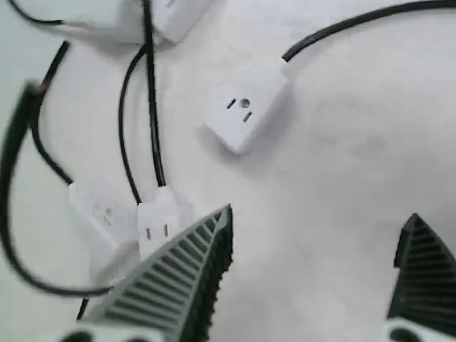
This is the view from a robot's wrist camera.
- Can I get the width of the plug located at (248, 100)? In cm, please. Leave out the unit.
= 3
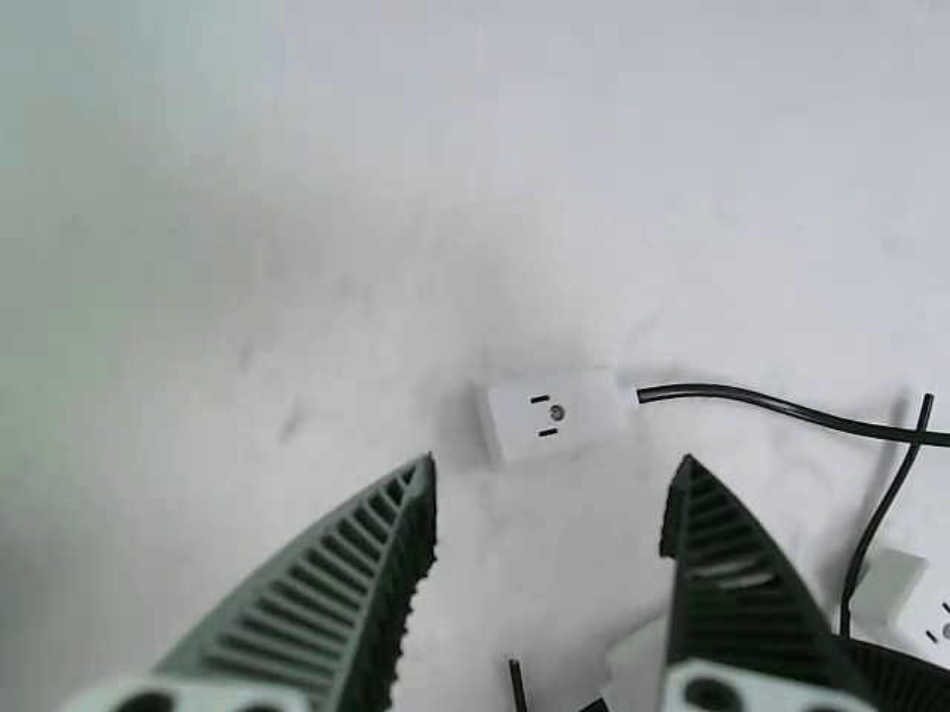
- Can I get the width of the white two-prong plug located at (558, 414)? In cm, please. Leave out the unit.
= 3
